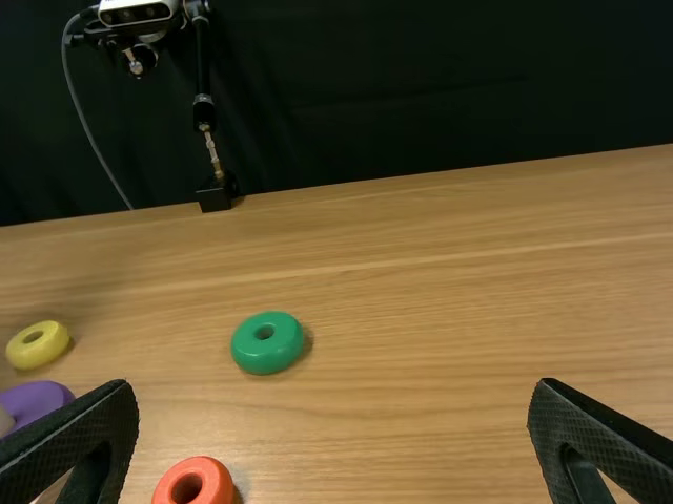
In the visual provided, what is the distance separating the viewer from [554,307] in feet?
1.065

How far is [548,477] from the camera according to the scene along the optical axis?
8.6cm

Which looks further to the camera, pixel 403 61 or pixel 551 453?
pixel 403 61

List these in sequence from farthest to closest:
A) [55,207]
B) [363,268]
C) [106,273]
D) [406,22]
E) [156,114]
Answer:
1. [55,207]
2. [156,114]
3. [406,22]
4. [106,273]
5. [363,268]

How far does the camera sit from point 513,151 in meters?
0.676

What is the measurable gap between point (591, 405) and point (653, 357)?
261 mm

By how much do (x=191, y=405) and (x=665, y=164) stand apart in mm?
609

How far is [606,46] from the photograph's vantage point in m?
0.588

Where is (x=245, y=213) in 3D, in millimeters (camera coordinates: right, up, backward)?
(-119, 57, -576)

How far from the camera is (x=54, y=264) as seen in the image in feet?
1.754

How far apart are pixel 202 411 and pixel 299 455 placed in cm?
8.4

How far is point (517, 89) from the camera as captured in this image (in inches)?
24.62

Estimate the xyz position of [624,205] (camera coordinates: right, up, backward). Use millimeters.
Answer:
(320, 53, -440)

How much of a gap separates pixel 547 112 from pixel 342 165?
0.337 metres

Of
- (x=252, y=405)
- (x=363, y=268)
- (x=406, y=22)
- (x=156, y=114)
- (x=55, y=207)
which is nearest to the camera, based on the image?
(x=252, y=405)

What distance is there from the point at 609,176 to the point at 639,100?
0.734 feet

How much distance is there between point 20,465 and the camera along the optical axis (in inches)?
2.44

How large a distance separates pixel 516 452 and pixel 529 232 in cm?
25.7

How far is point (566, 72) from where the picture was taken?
60.9 cm

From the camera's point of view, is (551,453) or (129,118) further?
(129,118)

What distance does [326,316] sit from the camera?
1.178ft

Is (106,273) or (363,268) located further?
(106,273)

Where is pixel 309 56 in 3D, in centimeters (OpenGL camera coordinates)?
(-3.1, 30.6, -62.6)
